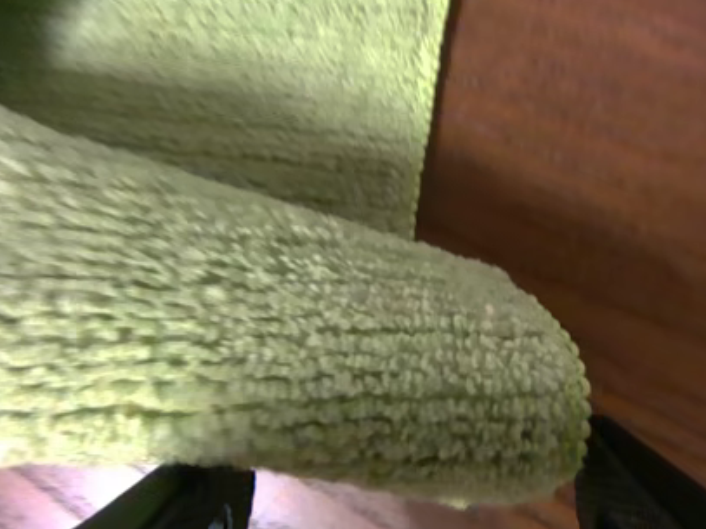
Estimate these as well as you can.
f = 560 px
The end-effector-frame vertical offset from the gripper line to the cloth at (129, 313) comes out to 33 mm up.
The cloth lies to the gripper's left.
